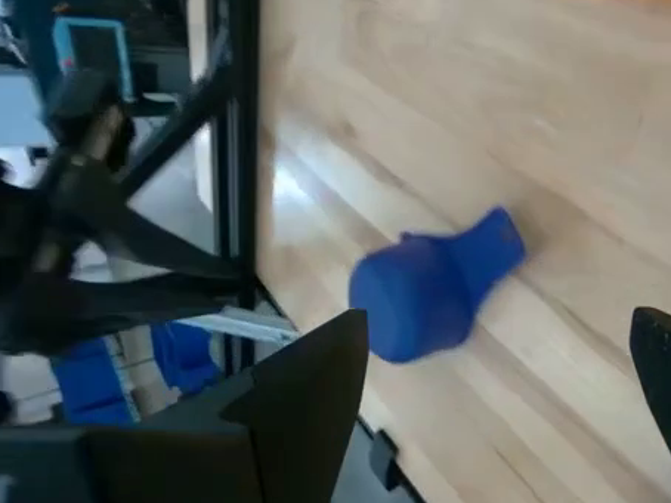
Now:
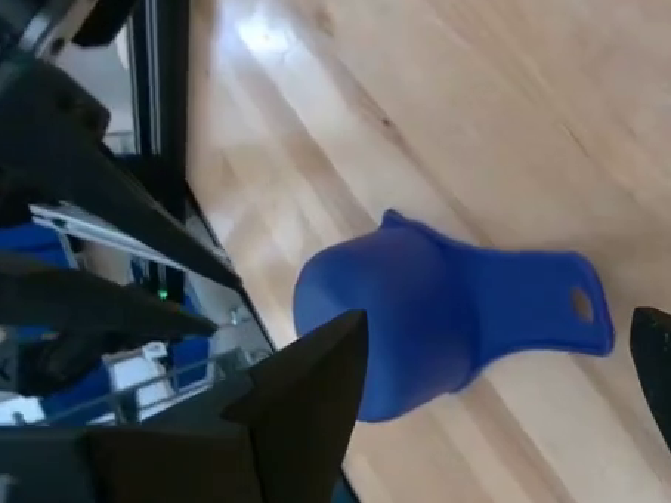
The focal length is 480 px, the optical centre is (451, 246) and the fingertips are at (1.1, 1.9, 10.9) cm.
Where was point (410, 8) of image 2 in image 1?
[400, 110]
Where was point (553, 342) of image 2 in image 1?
[500, 270]
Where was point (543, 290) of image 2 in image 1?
[491, 242]
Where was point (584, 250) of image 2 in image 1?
[505, 209]
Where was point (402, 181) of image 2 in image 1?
[412, 213]
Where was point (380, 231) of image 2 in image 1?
[399, 245]
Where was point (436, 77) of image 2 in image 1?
[420, 145]
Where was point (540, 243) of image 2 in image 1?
[482, 213]
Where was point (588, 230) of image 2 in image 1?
[506, 198]
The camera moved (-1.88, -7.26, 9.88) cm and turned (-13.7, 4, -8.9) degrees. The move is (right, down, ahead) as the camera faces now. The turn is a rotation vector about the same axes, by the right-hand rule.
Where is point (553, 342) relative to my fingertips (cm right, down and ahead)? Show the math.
Same point in image 1: (500, 270)
Lens distortion: small
With the camera's turn undone = (500, 270) rotated by (13.7, -4, 8.9) degrees = (471, 160)
Disparity in y = 160 - 342 = -182 px
Pixels from centre = 160 - 246 = -86 px
Depth = (focal length * move down - pixels from centre * move ahead) / disparity = (480 * (-7.26) - (-86) * 9.88) / (-182) = (-3484.8 - (-849.68)) / (-182) = -2635.12 / (-182) = 14.5 cm
Right of the camera = (x - centre x) * depth / focal length = (553 - 451) * 14.5 / 480 = 3.1 cm
Down from the camera = (y - centre y) * depth / focal length = (342 - 246) * 14.5 / 480 = 2.9 cm
Offset = (right, down, depth) - fingertips = (3.1, 2.9, 14.5) - (1.1, 1.9, 10.9) = (2.0, 1.0, 3.6) cm
Between the fingers? no
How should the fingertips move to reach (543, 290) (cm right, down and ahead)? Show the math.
Same point in image 1: (491, 242)
Lens distortion: small
With the camera's turn undone = (491, 242) rotated by (13.7, -4, 8.9) degrees = (467, 129)
Disparity in y = 129 - 290 = -161 px
Pixels from centre = 129 - 246 = -117 px
Depth = (focal length * move down - pixels from centre * move ahead) / disparity = (480 * (-7.26) - (-117) * 9.88) / (-161) = (-3484.8 - (-1155.96)) / (-161) = -2328.84 / (-161) = 14.5 cm
Right of the camera = (x - centre x) * depth / focal length = (543 - 451) * 14.5 / 480 = 2.8 cm
Down from the camera = (y - centre y) * depth / focal length = (290 - 246) * 14.5 / 480 = 1.3 cm
Offset = (right, down, depth) - fingertips = (2.8, 1.3, 14.5) - (1.1, 1.9, 10.9) = (1.7, -0.6, 3.6) cm
Between the fingers? no
